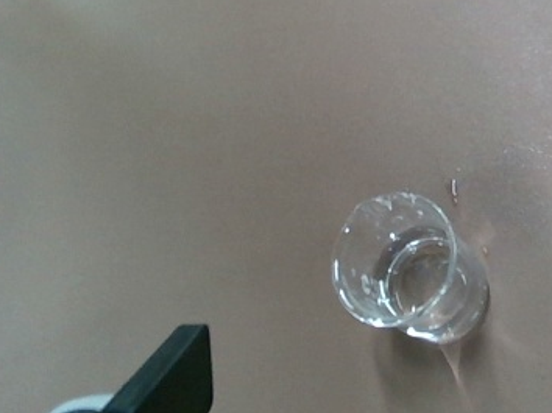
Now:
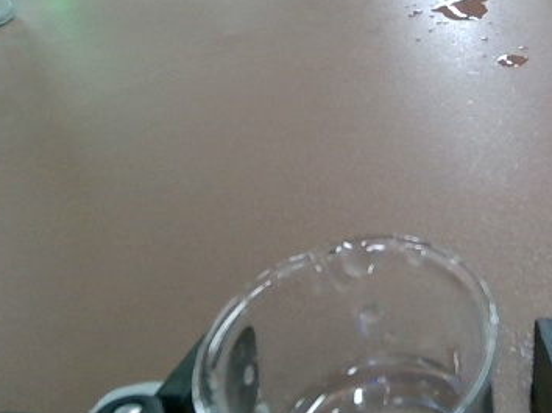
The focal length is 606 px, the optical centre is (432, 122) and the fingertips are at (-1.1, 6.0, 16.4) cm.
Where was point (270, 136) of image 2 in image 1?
[274, 43]
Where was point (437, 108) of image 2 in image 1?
out of view
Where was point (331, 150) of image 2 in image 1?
[324, 48]
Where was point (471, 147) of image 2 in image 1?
[425, 20]
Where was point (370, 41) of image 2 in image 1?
out of view
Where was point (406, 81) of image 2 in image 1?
out of view
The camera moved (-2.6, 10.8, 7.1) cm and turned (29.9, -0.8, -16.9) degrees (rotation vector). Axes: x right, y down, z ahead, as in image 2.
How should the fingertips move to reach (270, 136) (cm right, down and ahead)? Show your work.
Same point in image 1: (274, 43)
Lens distortion: small
With the camera's turn undone = (274, 43) rotated by (-29.9, 0.8, 16.9) degrees = (258, 321)
Shift in y = 321 - 136 = 185 px
Pixels from centre = 321 - 122 = 199 px
Depth = (focal length * move down - pixels from centre * move ahead) / shift = (606 * 10.8 - 199 * 7.1) / 185 = (6544.8 - 1412.9) / 185 = 5131.9 / 185 = 27.7 cm
Right of the camera = (x - centre x) * depth / focal length = (270 - 432) * 27.7 / 606 = -7.4 cm
Down from the camera = (y - centre y) * depth / focal length = (136 - 122) * 27.7 / 606 = 0.6 cm
From the fingertips = (right, down, depth) - fingertips = (-7.4, 0.6, 27.7) - (-1.1, 6.0, 16.4) = (-6.3, -5.4, 11.3) cm
Is that point where the fingertips would close? no
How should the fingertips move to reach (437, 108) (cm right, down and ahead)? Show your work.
Same point in image 1: out of view, so can't triangulate
Estimated depth ~ 28.3 cm
Right of the camera = (x - centre x) * depth / focal length = (437 - 432) * 28.3 / 606 = 0.2 cm
Down from the camera = (y - centre y) * depth / focal length = (108 - 122) * 28.3 / 606 = -0.7 cm
From the fingertips = (right, down, depth) - fingertips = (0.2, -0.7, 28.3) - (-1.1, 6.0, 16.4) = (1.3, -6.7, 11.9) cm
Is that point where the fingertips would close? no
